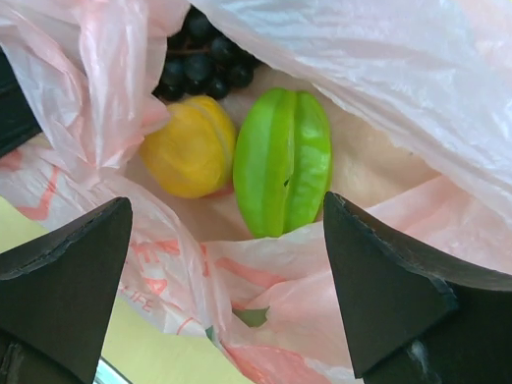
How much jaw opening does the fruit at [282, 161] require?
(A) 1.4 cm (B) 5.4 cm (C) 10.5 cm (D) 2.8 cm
(B)
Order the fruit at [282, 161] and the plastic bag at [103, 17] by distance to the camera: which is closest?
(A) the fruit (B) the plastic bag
(B)
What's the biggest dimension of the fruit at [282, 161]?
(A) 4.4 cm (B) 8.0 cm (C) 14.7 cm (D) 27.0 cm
(B)
